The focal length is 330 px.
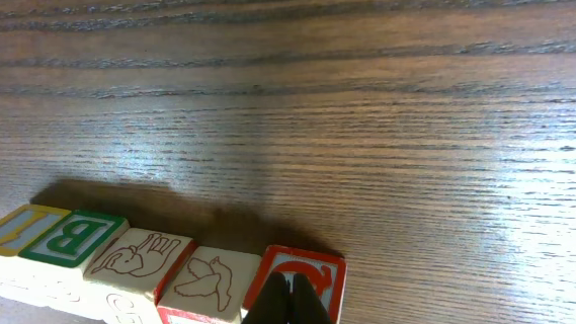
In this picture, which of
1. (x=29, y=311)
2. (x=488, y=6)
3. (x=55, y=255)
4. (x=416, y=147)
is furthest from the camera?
(x=29, y=311)

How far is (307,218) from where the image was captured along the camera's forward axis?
0.114 meters

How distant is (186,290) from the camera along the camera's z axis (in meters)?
0.116

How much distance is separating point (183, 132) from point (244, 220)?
1.53 inches

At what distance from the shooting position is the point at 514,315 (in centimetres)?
11.0

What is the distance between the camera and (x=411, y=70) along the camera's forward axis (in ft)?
0.266

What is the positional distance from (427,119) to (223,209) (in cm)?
7.6

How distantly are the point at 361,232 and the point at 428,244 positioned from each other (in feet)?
0.070

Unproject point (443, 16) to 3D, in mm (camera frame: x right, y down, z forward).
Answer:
(35, -33, 74)

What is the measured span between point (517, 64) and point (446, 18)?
1.9 cm

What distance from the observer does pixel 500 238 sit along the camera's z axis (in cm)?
9.7

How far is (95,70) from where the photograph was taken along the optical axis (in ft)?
0.352

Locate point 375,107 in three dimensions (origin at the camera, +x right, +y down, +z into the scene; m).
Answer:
(0.023, -0.014, 0.088)

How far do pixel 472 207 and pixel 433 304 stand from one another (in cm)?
4.5

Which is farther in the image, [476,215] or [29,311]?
[29,311]

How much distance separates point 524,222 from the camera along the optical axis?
9.3cm

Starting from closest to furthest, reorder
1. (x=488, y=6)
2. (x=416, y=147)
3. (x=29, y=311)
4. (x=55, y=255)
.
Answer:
(x=488, y=6)
(x=416, y=147)
(x=55, y=255)
(x=29, y=311)

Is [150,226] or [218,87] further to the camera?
[150,226]

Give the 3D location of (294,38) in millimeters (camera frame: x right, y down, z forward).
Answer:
(2, -32, 85)

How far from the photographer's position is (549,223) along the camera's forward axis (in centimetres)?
9.1

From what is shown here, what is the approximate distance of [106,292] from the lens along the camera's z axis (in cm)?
11.7
